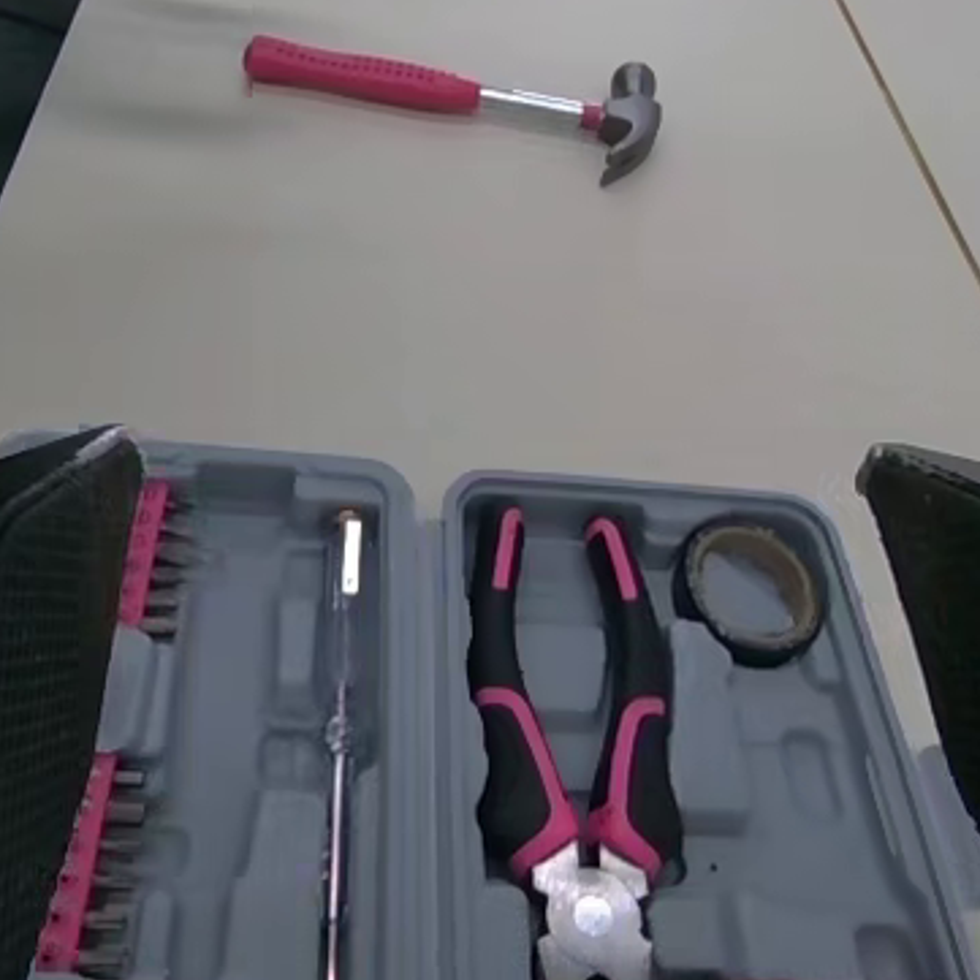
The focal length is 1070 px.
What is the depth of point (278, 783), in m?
0.254
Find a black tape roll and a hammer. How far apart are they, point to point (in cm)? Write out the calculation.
Black tape roll: pixel (756, 547), depth ≈ 31.4 cm
Hammer: pixel (628, 120), depth ≈ 45.0 cm
Gap in the image plane ≈ 16.2 cm
Depth gap = 45.0 - 31.4 = 13.6 cm
Distance = √(gap in the image plane² + depth gap²) = √(16.2² + 13.6²) = 21.2 cm
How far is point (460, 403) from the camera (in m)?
0.353
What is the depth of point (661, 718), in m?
0.268
